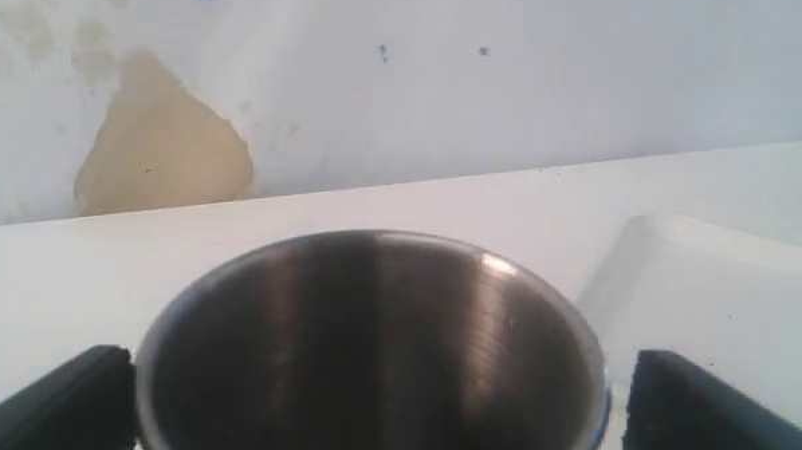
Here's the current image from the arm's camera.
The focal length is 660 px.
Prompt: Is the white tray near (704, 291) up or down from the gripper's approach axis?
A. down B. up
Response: A. down

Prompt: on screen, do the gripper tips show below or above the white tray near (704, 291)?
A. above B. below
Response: B. below

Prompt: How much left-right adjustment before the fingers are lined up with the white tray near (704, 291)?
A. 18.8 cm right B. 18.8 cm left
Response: A. 18.8 cm right

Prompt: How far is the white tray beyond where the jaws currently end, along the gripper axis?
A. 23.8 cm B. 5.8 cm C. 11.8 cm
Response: A. 23.8 cm

